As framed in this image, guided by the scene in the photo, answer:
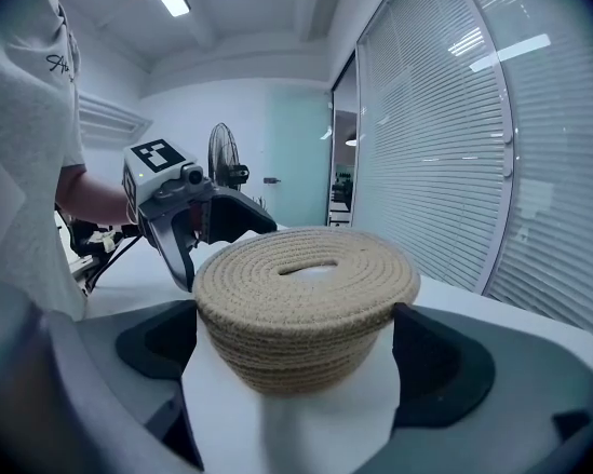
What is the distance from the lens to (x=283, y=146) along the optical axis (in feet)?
6.489

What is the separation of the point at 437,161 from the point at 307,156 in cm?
178.2

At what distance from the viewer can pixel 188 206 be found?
0.169 meters

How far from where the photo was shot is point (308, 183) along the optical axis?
7.131 feet

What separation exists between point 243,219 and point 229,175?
3.638 feet

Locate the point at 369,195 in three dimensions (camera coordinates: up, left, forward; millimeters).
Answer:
(291, -534, 1105)

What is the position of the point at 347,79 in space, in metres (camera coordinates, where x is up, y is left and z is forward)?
(1.790, -0.603, 1.353)

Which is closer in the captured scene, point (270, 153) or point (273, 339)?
point (273, 339)

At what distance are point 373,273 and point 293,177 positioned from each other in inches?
85.91

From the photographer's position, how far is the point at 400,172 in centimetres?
76.5

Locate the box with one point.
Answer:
(301, 362)

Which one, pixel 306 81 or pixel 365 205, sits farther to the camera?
pixel 306 81

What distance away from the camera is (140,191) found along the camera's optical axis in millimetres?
125

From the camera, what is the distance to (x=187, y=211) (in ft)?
0.559

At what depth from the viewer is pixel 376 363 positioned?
0.502 ft

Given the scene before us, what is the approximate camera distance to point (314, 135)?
1.963 meters

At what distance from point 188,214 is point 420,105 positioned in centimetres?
99.4

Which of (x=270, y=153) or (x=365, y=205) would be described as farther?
(x=270, y=153)
